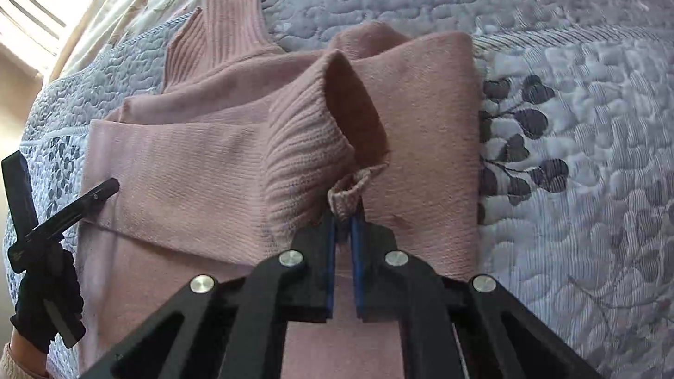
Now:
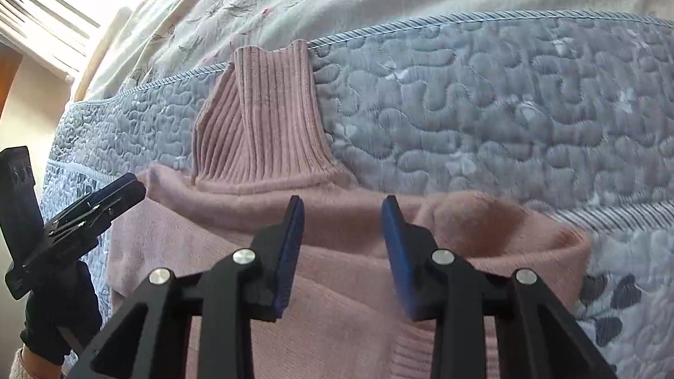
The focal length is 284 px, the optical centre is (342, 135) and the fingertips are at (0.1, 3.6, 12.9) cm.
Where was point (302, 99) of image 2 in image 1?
[252, 14]
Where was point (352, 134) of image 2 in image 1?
[288, 28]
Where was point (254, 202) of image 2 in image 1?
[212, 79]
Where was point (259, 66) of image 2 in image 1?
[221, 1]
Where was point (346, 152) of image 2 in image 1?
[283, 40]
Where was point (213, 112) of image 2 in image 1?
[182, 38]
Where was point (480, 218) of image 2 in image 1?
[376, 35]
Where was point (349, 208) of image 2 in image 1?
[283, 60]
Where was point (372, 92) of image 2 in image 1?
[302, 2]
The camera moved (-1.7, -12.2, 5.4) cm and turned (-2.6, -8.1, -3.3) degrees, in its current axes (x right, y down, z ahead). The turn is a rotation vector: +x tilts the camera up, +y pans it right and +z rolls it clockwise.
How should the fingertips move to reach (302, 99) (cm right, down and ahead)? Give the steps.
Same point in image 1: (252, 14)
Lens distortion: too large to triangulate
Depth ≈ 23.5 cm
Right of the camera = (x − centre x) × depth / focal length = (302 − 342) × 23.5 / 284 = -3.3 cm
Down from the camera = (y − centre y) × depth / focal length = (99 − 135) × 23.5 / 284 = -3.0 cm
From the fingertips = (right, down, depth) − fingertips = (-3.3, -3.0, 23.5) − (0.1, 3.6, 12.9) = (-3.4, -6.6, 10.6) cm
Between the fingers? no
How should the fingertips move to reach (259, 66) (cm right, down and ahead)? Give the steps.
Same point in image 1: (221, 1)
Lens distortion: too large to triangulate
Depth ≈ 25.4 cm
Right of the camera ≈ -7.8 cm
Down from the camera ≈ -6.5 cm
From the fingertips = (right, down, depth) − fingertips = (-7.8, -6.5, 25.4) − (0.1, 3.6, 12.9) = (-7.9, -10.1, 12.5) cm
Between the fingers? no
